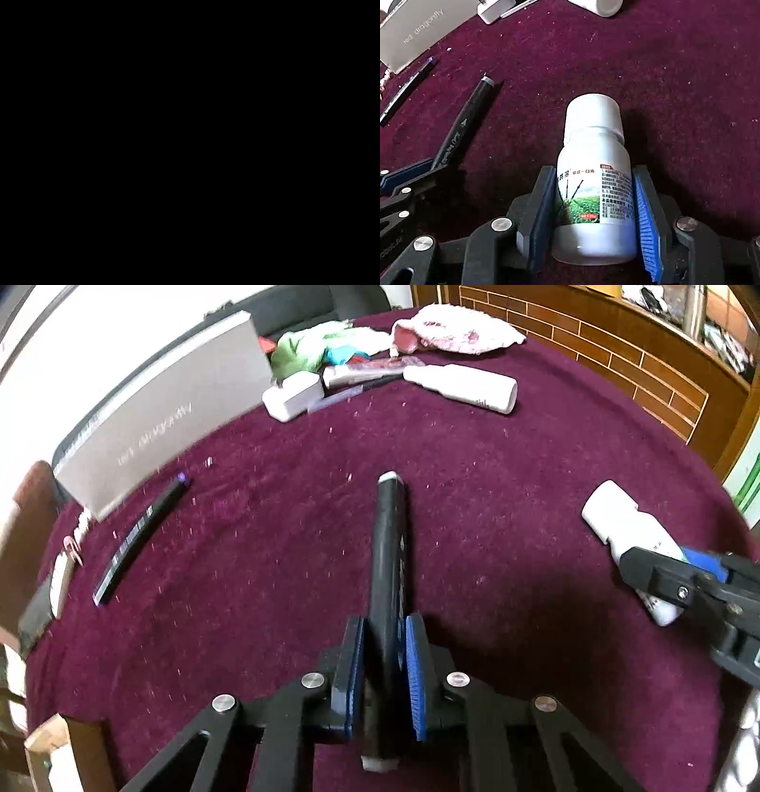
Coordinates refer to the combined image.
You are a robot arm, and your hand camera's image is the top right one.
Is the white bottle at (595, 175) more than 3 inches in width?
no
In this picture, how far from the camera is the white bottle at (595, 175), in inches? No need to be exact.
Somewhere near 4 inches.
